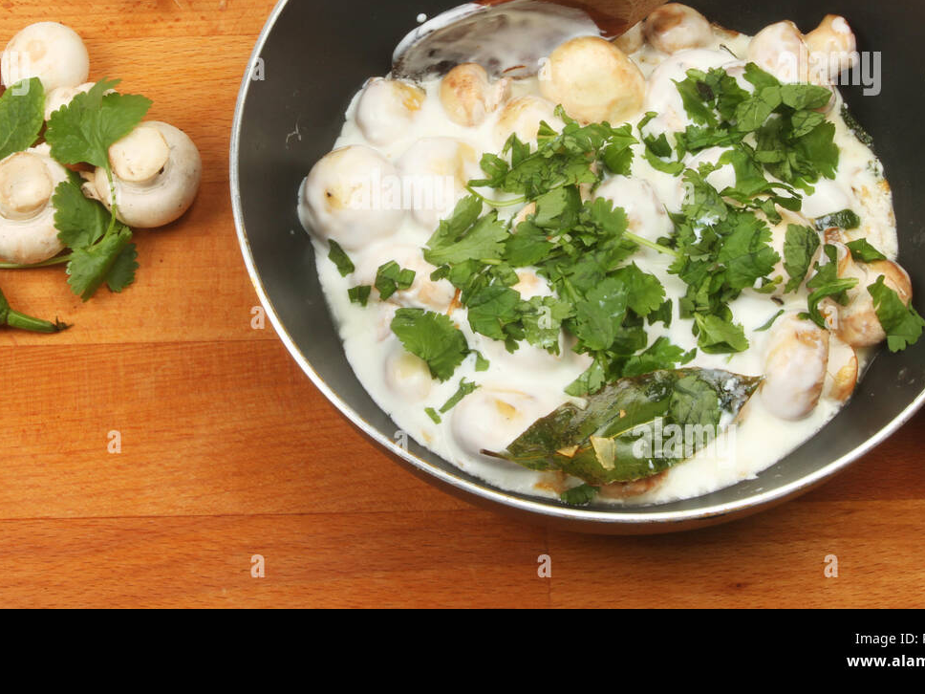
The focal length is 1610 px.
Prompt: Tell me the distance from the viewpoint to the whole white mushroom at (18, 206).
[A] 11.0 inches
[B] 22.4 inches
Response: [B] 22.4 inches

